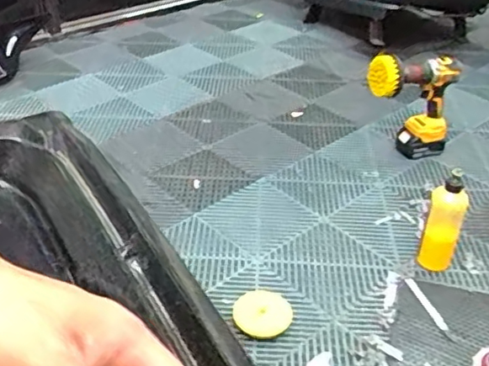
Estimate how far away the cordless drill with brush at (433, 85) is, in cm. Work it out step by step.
Edge pixels: (413, 64), (413, 159)
True span parallel to the image plane: about 21.7 cm
Apparent span = 159 - 64 = 95 px
Focal length: about 590 px
Depth = focal length * true span / apparent span = 590 * 21.7 / 95 = 134.8 cm
